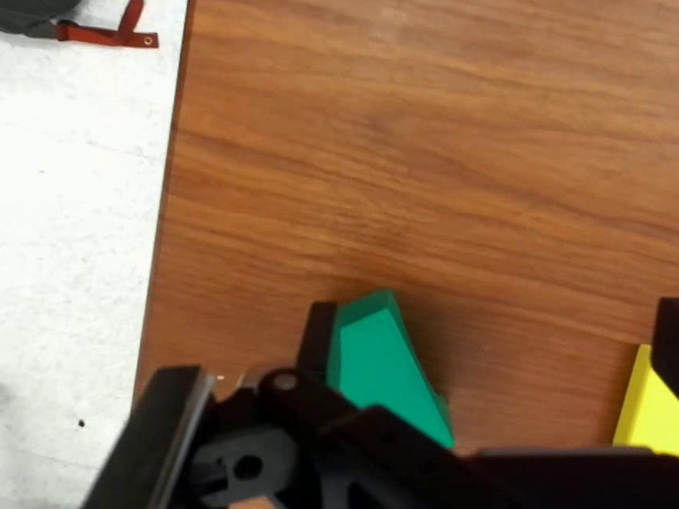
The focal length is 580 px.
est. distance pixel (562, 145) to pixel (109, 375) (centimeters):
110.9
more remote of pixel (109, 375) and pixel (396, 383):
pixel (109, 375)
pixel (617, 200) z distance from camera (centimeters):
21.5
3D distance between pixel (575, 368) and pixel (396, 383) (centimeters):
7.8
spatial distance pixel (583, 228) to pixel (354, 295) (centimeters):
9.5
